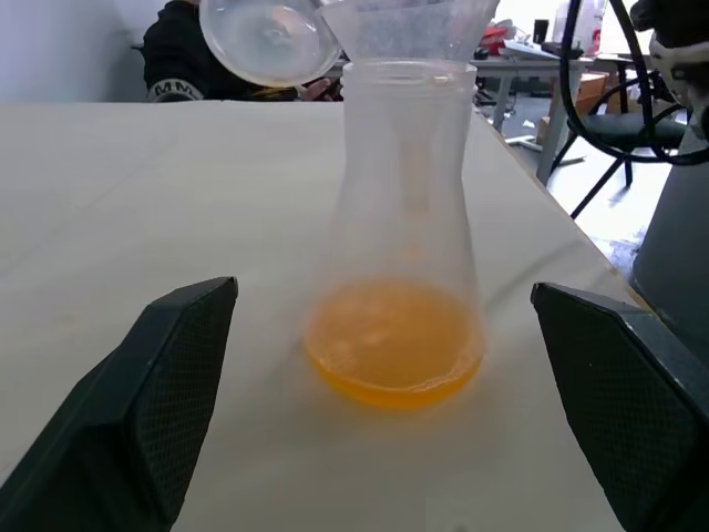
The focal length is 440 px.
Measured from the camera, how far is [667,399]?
0.060 meters

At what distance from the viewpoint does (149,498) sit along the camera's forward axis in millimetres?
62

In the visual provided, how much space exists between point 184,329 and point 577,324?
71 millimetres

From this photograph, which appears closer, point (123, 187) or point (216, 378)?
point (216, 378)

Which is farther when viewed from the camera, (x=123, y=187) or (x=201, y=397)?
(x=123, y=187)

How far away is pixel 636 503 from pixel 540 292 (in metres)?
0.046

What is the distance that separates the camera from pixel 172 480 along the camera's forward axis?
66 mm

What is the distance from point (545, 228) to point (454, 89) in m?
0.233

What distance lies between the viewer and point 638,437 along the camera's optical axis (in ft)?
0.215

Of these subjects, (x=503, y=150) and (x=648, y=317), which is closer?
(x=648, y=317)

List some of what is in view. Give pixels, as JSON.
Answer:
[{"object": "funnel", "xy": [403, 23]}, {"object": "orange liquid", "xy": [394, 344]}]

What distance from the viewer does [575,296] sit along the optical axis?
0.279 feet

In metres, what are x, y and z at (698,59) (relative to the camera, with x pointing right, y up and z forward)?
(0.205, 0.123, 0.256)

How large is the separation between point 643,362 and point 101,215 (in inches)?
14.61

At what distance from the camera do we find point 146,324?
0.070m

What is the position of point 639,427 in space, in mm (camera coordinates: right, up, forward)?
(43, -24, 65)

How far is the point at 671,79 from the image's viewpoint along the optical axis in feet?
0.911

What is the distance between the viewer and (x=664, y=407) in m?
0.061
